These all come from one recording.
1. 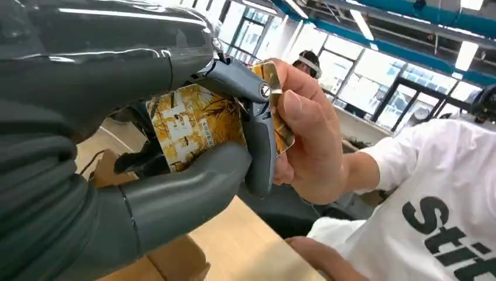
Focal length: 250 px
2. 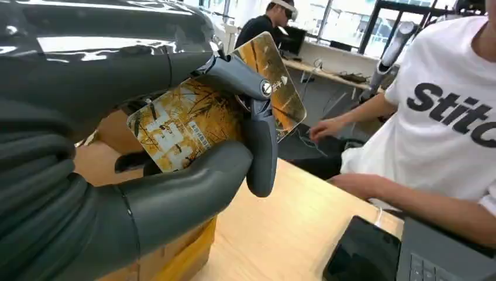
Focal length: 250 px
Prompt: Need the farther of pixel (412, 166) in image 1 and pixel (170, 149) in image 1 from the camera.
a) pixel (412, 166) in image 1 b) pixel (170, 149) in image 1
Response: a) pixel (412, 166) in image 1

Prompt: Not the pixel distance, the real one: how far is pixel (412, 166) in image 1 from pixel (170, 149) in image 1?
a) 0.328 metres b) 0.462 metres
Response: b) 0.462 metres

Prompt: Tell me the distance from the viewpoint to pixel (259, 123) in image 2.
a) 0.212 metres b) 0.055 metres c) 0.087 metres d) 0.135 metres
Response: d) 0.135 metres

